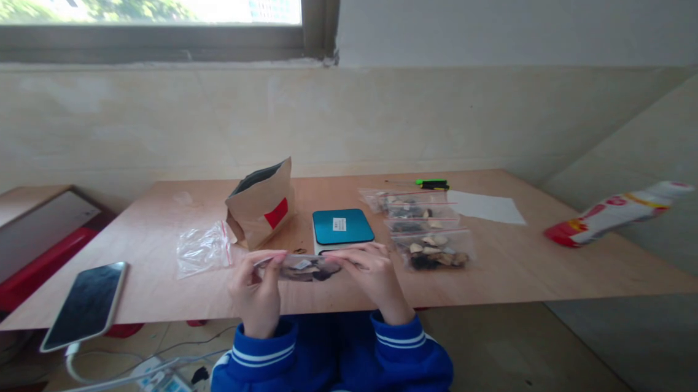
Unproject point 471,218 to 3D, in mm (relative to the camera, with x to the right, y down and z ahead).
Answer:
(308, 80, 559)

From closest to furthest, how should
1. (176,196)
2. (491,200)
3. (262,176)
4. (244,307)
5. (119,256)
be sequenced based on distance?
(244,307), (262,176), (119,256), (176,196), (491,200)

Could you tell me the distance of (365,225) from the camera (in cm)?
46.2

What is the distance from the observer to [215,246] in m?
0.380

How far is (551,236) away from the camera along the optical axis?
0.511 m

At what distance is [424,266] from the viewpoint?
404 millimetres

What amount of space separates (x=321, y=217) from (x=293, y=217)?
0.084 meters

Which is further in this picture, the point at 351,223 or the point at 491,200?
the point at 491,200

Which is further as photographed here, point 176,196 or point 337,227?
point 176,196

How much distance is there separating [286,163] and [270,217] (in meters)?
0.135

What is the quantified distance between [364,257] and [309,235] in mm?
226

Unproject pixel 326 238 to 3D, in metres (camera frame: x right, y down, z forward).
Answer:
(-0.050, 0.121, 0.414)

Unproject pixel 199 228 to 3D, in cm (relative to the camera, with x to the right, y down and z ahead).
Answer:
(-36.2, 10.5, 41.8)

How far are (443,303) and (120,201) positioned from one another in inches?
38.33

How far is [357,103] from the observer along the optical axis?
510 mm

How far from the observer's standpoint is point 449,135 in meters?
0.655

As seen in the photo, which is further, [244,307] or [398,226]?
[398,226]

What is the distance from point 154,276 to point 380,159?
0.689 meters

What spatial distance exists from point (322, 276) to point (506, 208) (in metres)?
0.566

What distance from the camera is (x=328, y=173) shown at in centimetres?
66.1

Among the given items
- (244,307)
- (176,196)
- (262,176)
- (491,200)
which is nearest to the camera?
(244,307)

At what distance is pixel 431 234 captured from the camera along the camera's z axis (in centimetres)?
44.6

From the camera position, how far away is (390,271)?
0.838 feet
